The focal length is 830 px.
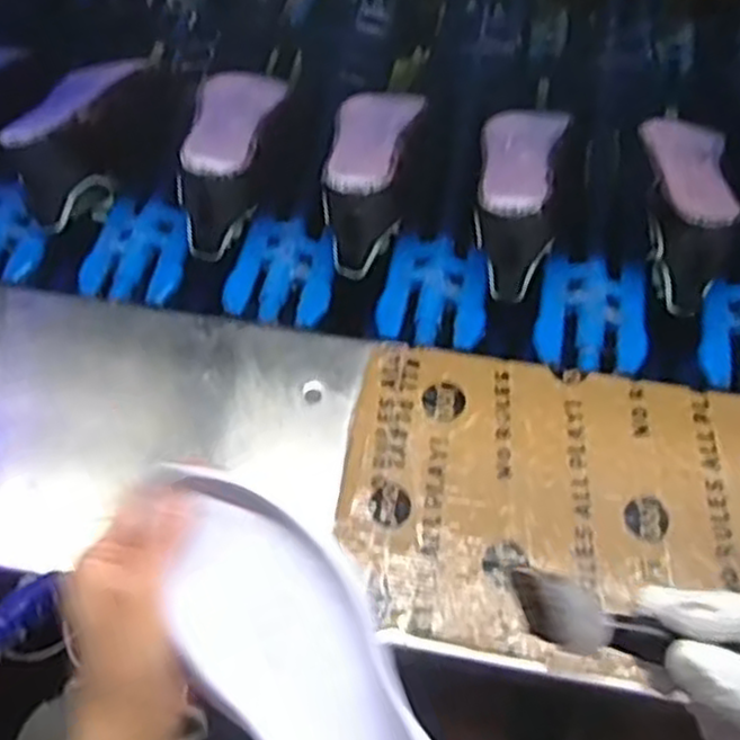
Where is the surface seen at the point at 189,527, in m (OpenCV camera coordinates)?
(-0.092, 0.080, 0.421)

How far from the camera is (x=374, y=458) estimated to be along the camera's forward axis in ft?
2.039

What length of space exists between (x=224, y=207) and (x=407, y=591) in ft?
1.263

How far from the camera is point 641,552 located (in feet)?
1.891

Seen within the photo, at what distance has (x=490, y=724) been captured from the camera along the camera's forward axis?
0.721 meters

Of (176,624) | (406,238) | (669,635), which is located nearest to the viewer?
(669,635)

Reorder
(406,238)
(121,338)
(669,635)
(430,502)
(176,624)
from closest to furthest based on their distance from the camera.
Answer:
(669,635), (176,624), (430,502), (121,338), (406,238)

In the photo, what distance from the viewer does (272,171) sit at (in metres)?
0.791

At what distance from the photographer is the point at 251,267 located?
76.1 centimetres

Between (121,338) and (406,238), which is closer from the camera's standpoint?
(121,338)

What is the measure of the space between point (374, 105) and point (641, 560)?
1.574 ft

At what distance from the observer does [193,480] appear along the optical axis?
42.1cm

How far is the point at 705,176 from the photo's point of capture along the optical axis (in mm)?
703

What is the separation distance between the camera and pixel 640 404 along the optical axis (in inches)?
25.05

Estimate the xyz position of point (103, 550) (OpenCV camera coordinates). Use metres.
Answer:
(-0.131, 0.088, 0.407)

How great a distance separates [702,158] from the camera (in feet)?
2.394

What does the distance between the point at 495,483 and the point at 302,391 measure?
0.550ft

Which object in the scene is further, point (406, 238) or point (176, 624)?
point (406, 238)

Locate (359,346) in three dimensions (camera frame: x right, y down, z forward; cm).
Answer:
(-0.8, -1.9, 66.8)

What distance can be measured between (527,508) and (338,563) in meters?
0.141

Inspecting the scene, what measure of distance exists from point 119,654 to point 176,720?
4.5cm

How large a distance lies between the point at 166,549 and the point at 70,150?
47.1 centimetres

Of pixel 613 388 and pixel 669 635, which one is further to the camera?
pixel 613 388
